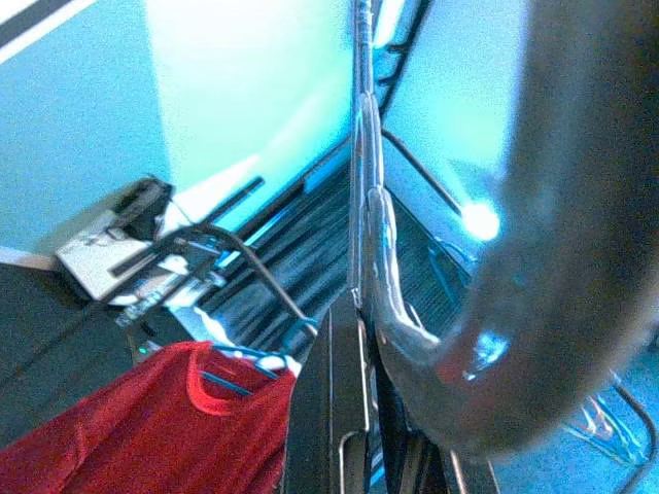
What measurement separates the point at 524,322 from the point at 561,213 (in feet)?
0.05

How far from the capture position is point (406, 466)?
0.219 feet

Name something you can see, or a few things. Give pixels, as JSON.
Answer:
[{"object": "wire", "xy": [363, 154]}]

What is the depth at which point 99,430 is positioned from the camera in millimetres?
551

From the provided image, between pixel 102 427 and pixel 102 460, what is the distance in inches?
1.56

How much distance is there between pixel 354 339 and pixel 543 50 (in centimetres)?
5.6

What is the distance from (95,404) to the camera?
0.56 metres

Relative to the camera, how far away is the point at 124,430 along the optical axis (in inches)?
21.75

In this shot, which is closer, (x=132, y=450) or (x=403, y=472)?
(x=403, y=472)

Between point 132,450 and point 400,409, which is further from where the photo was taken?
point 132,450

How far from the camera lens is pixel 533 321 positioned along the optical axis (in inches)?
2.04

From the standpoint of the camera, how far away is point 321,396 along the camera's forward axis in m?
0.07

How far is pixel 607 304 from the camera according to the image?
54mm

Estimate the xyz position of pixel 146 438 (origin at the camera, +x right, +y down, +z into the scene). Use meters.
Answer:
(-0.242, 0.262, 0.546)

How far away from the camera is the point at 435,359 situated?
65 mm

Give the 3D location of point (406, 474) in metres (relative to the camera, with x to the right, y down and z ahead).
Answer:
(0.012, 0.038, 0.067)

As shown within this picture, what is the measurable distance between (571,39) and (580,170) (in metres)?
0.02

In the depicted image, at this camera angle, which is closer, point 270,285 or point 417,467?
point 417,467
